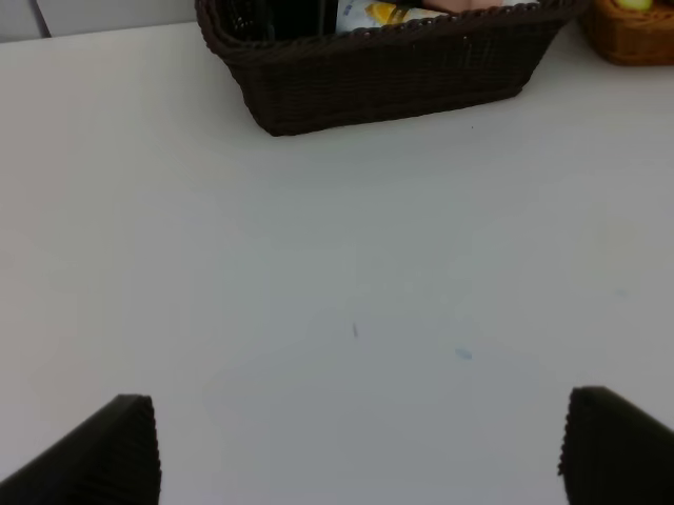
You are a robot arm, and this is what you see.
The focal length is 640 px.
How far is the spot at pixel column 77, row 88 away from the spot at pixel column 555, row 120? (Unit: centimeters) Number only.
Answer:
42.3
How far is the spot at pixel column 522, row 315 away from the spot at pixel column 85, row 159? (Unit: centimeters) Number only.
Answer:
36.4
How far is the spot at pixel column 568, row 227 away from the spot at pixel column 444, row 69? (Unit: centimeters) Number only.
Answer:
15.8
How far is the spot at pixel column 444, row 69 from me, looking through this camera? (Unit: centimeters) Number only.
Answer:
51.3
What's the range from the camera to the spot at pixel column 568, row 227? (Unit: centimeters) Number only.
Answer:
49.0
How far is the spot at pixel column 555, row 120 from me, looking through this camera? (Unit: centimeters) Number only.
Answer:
55.9
